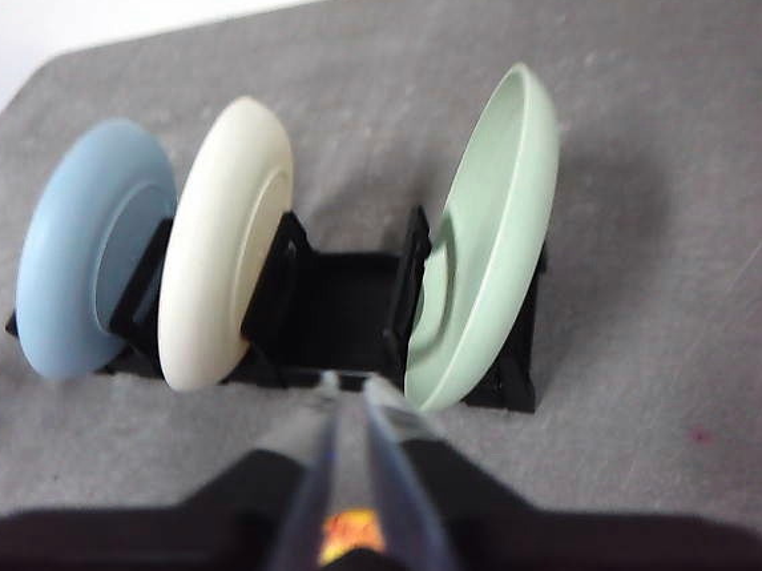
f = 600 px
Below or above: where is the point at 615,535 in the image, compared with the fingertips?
The point at 615,535 appears below the fingertips in the image.
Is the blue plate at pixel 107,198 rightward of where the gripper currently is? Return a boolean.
false
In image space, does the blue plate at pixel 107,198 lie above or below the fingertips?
The blue plate at pixel 107,198 appears above the fingertips in the image.
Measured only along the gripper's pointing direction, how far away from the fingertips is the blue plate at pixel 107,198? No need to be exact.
It's 28 cm.
